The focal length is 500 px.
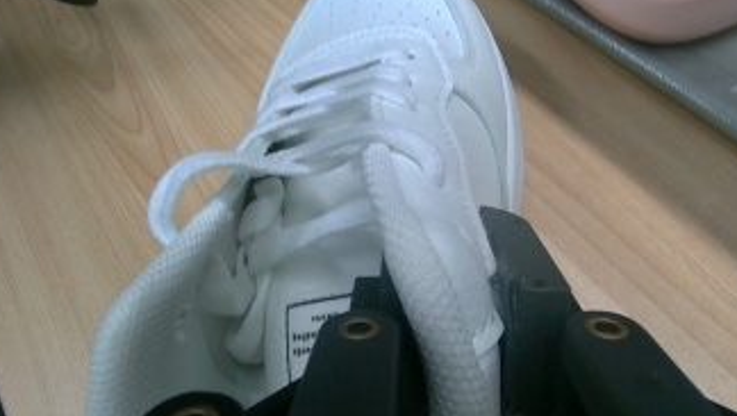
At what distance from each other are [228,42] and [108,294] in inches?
5.76

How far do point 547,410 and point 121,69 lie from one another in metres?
0.288

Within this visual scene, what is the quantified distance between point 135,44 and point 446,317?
28.4 cm

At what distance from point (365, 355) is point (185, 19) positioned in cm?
28.3

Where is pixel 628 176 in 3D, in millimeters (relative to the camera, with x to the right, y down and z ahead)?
(111, -14, 201)

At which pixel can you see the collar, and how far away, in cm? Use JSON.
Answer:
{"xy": [431, 289], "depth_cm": 7.7}

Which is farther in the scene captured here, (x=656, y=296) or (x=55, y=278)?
(x=55, y=278)

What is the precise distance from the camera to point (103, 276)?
0.226 meters

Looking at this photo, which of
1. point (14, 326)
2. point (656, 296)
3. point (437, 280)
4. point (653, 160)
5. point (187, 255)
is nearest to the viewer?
point (437, 280)

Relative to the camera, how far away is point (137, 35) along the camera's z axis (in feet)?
0.975

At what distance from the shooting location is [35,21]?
1.047ft

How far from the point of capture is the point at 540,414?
74mm

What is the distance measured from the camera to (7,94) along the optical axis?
11.52 inches

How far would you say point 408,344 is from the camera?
78mm

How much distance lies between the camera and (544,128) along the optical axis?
219 millimetres

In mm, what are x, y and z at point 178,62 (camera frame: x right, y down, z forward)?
(-102, -79, 281)

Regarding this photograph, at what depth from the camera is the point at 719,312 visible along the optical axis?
0.556 feet

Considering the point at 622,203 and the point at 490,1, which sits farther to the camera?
the point at 490,1
